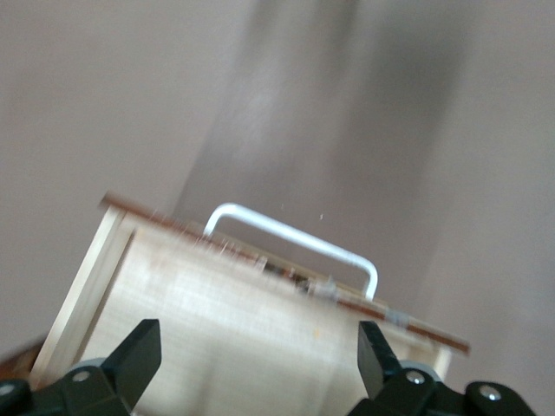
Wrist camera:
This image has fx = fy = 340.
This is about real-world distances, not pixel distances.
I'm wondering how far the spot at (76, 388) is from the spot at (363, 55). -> 0.505 m
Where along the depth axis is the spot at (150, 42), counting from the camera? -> 0.463 m
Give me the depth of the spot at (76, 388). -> 0.099 m
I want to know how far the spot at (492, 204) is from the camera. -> 0.482 m
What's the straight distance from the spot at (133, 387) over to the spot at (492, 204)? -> 0.514 m
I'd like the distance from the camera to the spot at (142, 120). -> 0.456 m
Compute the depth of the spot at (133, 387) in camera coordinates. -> 0.124 m
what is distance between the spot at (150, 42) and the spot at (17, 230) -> 0.308 m
